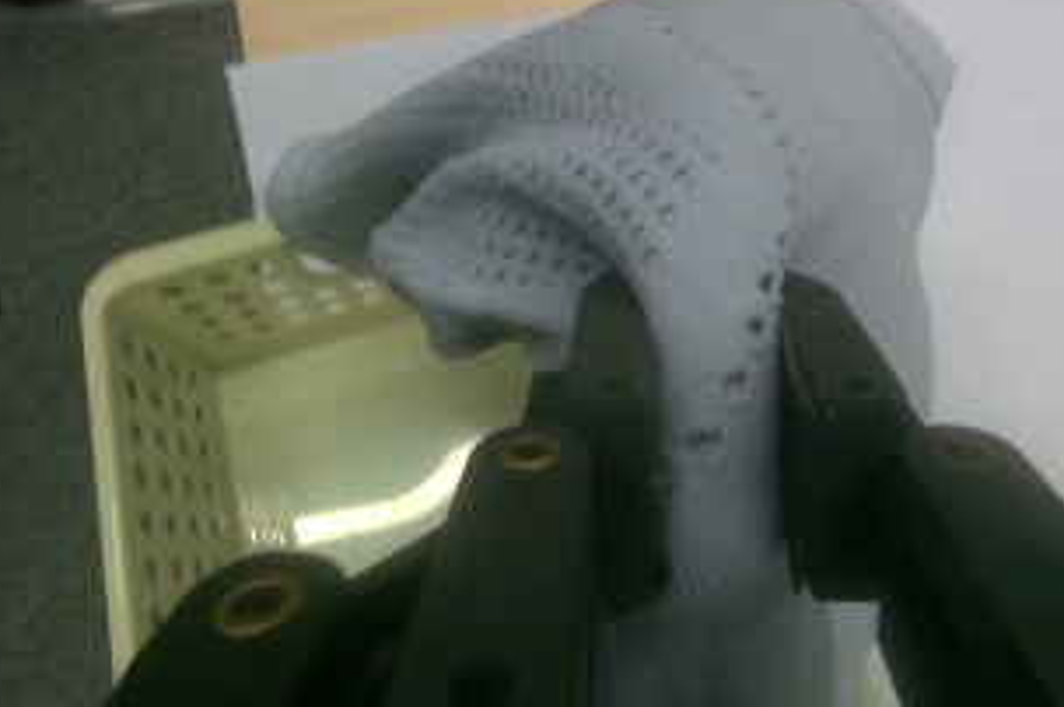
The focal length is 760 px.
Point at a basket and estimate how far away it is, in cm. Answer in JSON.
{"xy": [152, 376], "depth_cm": 27.1}
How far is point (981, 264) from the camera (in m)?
0.387
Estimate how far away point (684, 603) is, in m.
0.088
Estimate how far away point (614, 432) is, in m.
0.076
